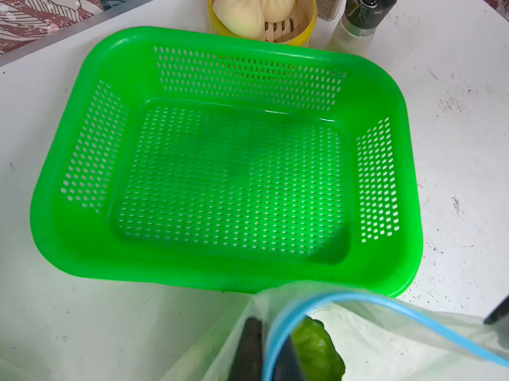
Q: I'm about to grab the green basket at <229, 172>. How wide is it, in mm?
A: Somewhere near 267 mm.
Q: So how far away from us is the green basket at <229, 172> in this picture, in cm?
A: Its depth is about 42.3 cm.
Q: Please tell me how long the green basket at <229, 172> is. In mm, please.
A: It measures roughly 374 mm.
